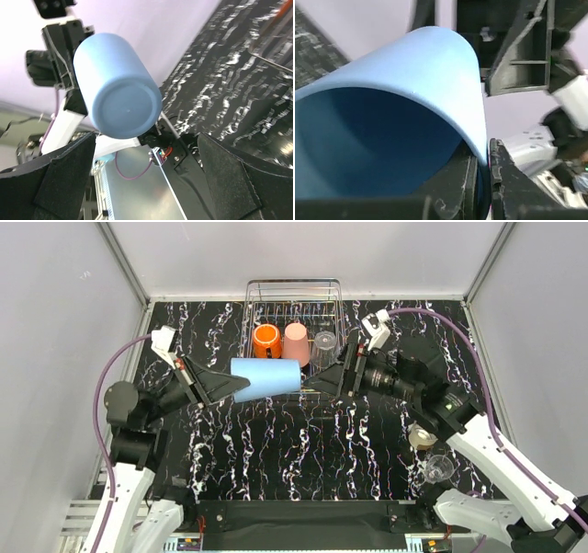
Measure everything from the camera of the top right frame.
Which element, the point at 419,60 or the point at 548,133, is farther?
the point at 548,133

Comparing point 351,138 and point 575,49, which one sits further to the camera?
point 575,49

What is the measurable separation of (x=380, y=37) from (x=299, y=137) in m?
0.783

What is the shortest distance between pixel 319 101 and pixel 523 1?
0.651ft

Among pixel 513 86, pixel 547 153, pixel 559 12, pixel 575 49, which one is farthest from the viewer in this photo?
pixel 575 49

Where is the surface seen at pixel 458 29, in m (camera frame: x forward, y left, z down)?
(0.353, -0.018, -0.084)

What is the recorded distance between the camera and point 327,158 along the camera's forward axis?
15.9cm

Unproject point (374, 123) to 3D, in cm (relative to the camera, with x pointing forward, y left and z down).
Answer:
(18.7, 3.5, 0.7)

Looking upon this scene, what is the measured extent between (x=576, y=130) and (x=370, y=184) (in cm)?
49.0

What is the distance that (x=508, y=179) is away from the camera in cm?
9.4

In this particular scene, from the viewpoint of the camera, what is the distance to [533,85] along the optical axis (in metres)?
0.293

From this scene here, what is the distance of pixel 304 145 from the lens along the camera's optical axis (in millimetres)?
148

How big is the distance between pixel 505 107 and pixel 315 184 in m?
0.800

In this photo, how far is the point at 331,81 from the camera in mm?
114

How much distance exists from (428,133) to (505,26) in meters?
0.161

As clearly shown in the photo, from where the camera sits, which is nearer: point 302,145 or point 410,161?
point 302,145

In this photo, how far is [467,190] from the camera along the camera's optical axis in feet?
0.286

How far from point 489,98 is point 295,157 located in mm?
798

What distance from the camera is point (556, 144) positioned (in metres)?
0.598

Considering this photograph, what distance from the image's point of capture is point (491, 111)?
3.052ft

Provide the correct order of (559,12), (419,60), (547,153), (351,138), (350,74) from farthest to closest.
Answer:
(547,153) → (559,12) → (351,138) → (419,60) → (350,74)

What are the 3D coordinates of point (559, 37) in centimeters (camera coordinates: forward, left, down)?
(38.8, -14.2, -8.8)

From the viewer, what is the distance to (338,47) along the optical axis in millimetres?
883
